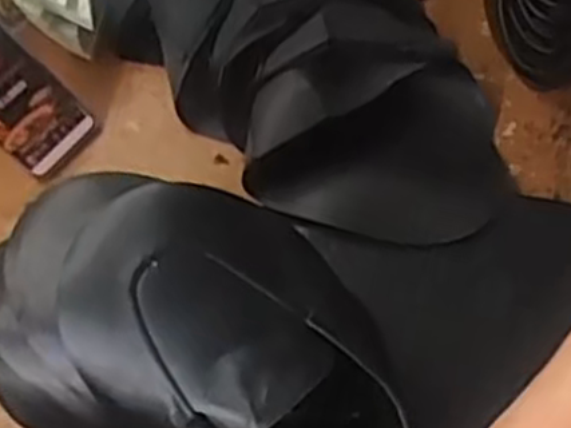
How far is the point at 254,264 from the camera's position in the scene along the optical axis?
0.615 m

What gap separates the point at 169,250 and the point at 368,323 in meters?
0.134

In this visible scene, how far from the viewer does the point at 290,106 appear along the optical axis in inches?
30.88

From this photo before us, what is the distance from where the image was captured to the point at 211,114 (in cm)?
84.9

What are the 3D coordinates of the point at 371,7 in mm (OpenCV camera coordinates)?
(77, -181, 826)

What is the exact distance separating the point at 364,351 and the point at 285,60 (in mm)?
289

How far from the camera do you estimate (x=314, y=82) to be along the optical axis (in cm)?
78.8

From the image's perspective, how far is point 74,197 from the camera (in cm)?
69.6

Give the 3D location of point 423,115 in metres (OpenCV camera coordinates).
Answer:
(0.118, -0.084, 0.796)

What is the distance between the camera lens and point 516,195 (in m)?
0.760

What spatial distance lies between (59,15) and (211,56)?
14.8cm

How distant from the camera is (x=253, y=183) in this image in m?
0.782

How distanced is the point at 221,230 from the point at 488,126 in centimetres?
29.5

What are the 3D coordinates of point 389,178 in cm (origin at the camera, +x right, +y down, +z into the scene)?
(8.7, -2.9, 77.3)

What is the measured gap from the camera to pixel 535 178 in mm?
775

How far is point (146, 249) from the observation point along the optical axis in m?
0.618
